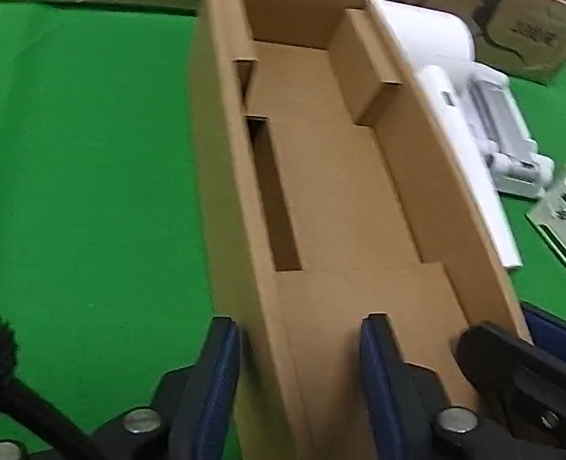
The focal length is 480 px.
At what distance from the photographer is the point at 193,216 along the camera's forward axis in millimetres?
193

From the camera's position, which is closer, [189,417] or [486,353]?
[189,417]

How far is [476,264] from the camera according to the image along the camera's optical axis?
156mm

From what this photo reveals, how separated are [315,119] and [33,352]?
0.499 feet

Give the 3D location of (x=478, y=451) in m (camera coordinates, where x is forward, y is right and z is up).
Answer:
(0.068, 0.031, -0.037)

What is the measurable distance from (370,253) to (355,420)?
0.07 m

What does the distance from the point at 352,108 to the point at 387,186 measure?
1.69 inches

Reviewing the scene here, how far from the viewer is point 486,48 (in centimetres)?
29.8

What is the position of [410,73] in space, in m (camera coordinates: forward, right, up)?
(0.195, 0.055, 0.068)

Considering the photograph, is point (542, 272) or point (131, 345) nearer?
point (131, 345)

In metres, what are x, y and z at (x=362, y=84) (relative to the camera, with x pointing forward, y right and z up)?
(0.209, 0.036, 0.066)

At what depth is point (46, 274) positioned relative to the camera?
0.17 m

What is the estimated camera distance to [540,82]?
1.097 feet

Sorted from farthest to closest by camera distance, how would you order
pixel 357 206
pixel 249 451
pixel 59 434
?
1. pixel 357 206
2. pixel 249 451
3. pixel 59 434

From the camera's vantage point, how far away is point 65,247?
17.4 centimetres

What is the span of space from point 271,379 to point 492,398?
0.07 m

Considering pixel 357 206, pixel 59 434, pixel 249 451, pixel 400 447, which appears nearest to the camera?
pixel 59 434

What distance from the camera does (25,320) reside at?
15.5 cm

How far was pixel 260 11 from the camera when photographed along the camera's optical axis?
0.21 metres

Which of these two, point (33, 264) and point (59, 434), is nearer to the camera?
point (59, 434)

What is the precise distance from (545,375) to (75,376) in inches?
5.91

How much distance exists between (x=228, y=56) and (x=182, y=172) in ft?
0.18

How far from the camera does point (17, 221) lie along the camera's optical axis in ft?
0.56
